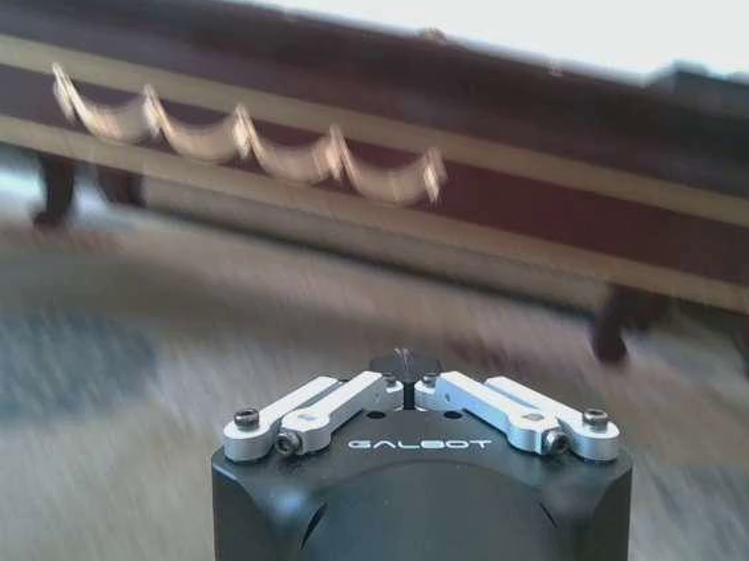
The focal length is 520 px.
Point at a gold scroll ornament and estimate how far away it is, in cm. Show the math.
Position in the image: (138, 120)
Opposite edges: (56, 97), (443, 182)
Apparent size = √((443 − 56)² + (182 − 97)²) = 396 px
Physical size ≈ 46.1 cm
Distance from the camera = focal length × physical size / apparent size = 520 × 46.1 / 396 = 60.5 cm
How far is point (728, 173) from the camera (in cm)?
53.6
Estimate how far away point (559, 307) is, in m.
1.73
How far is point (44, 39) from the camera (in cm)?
59.0
